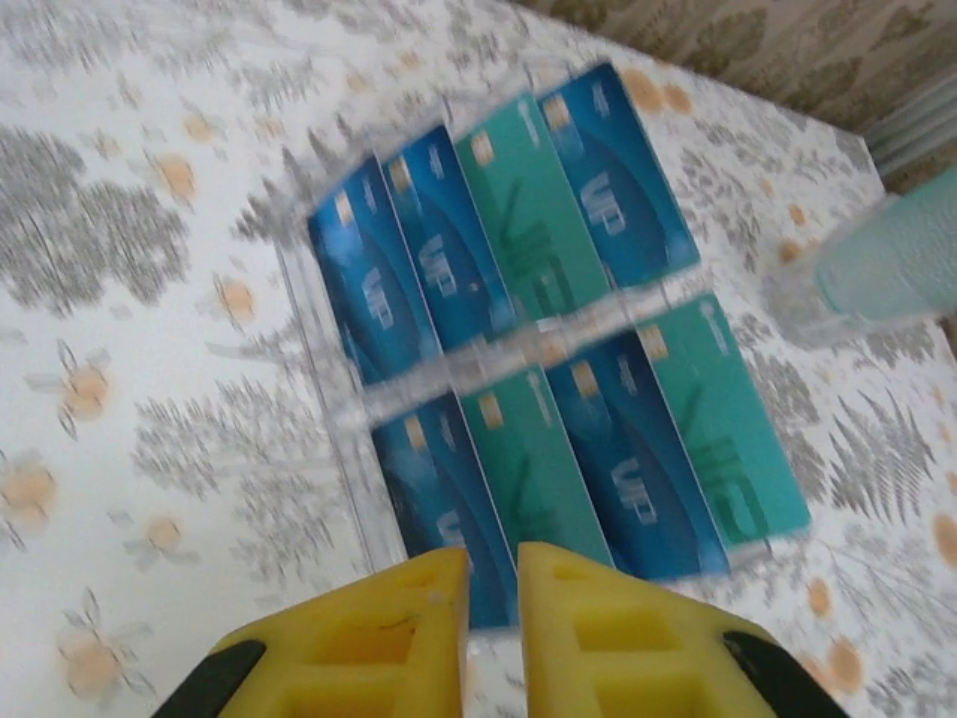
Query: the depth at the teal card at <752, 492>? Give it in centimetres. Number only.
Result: 19.4
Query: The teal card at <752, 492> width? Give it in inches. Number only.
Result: 1.1
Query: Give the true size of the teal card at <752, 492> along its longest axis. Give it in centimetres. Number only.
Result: 8.3
